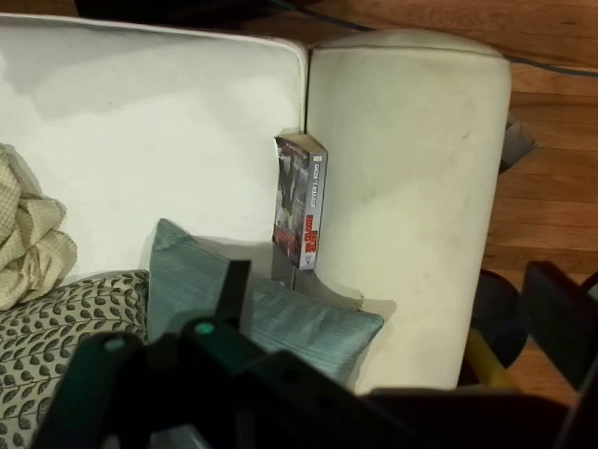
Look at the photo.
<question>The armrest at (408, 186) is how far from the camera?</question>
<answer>Approx. 59 cm.</answer>
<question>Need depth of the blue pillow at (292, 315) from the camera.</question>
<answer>Approx. 62 cm.</answer>
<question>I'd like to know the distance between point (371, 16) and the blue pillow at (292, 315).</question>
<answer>Approx. 79 cm.</answer>
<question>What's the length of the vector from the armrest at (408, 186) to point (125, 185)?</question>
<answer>Approx. 42 cm.</answer>
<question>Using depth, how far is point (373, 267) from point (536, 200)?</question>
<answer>Approx. 83 cm.</answer>
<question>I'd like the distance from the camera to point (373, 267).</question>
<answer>Approx. 62 cm.</answer>
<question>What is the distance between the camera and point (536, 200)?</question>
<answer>Approx. 127 cm.</answer>
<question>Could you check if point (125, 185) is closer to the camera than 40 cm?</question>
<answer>No.</answer>
